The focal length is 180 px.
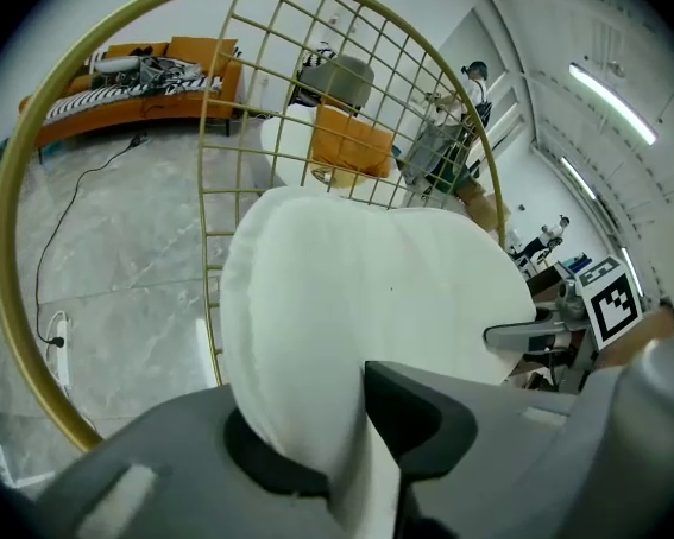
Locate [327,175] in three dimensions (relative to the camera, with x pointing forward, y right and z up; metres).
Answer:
(0.866, -0.050, 0.486)

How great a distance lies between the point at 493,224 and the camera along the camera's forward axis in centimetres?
280.2

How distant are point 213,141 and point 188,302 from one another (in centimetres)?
113.7

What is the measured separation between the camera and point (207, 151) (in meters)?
0.905

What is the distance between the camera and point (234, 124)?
121.7cm

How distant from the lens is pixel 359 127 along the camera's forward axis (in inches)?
36.75

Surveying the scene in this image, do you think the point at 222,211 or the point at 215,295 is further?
the point at 222,211

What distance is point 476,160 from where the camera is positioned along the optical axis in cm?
312.6

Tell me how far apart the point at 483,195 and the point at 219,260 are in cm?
430.4

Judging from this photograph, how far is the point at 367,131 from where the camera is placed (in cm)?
96.2

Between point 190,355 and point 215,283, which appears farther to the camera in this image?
point 215,283

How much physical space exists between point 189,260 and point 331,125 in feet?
3.265

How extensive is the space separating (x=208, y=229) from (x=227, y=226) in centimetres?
8.6

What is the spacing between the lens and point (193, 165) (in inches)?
31.62

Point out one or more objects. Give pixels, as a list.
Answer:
- cushion [364, 298]

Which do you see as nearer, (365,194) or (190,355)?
(190,355)

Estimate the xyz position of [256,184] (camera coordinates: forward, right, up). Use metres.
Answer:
(0.840, -0.415, 0.440)

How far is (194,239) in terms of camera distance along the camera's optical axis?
0.646m
